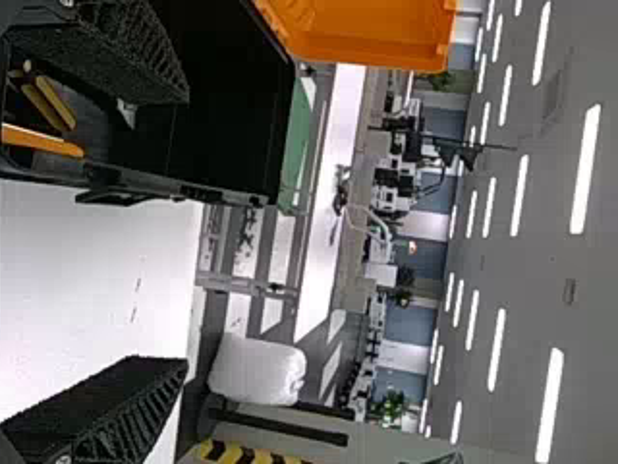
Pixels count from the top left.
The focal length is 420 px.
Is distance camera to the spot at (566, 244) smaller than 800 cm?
yes
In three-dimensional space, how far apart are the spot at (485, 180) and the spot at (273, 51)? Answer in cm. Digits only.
956.6
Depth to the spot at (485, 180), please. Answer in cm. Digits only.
908.5
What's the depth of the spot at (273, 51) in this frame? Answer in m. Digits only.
0.459
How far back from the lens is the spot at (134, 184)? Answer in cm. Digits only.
26.2
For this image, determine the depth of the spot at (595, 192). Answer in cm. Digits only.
366.6
